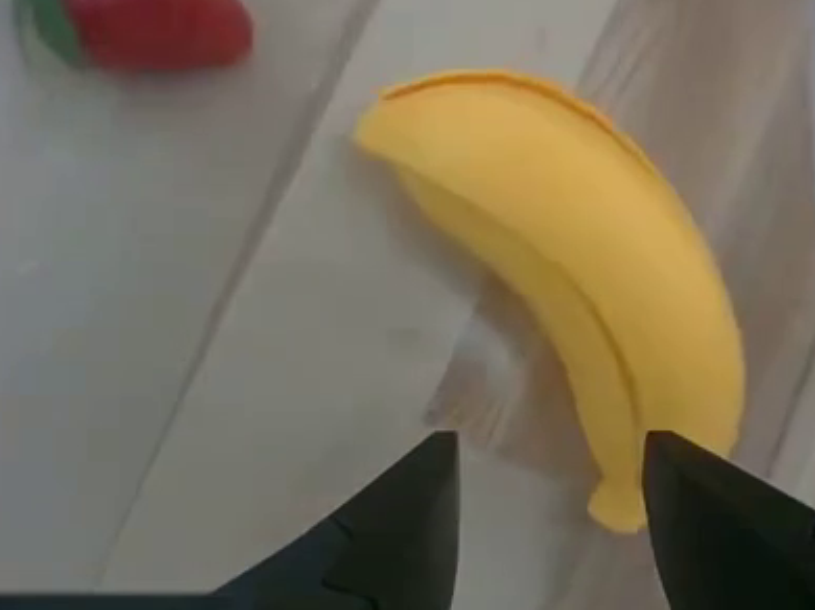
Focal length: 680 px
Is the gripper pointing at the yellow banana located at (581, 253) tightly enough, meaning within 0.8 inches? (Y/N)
N.
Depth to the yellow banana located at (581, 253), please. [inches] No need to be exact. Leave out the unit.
4
